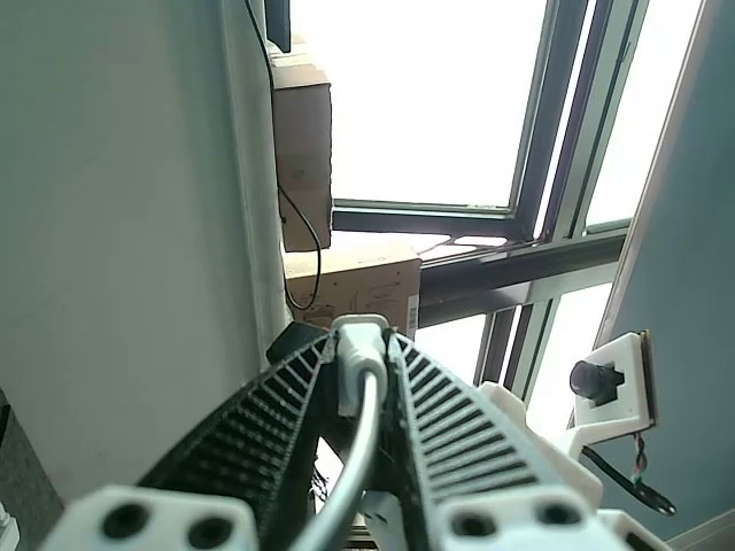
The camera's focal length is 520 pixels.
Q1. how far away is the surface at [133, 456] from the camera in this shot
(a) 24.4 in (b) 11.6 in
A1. (a)

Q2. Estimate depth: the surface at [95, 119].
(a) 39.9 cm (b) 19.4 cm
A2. (a)

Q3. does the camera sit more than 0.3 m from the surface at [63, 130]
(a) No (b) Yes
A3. (b)

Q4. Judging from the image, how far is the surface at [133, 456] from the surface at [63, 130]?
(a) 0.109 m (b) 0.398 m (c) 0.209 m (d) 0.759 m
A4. (b)

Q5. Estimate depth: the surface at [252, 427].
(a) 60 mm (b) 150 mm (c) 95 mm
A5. (c)

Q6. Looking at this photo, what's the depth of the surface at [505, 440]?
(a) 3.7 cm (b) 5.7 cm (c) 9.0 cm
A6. (c)

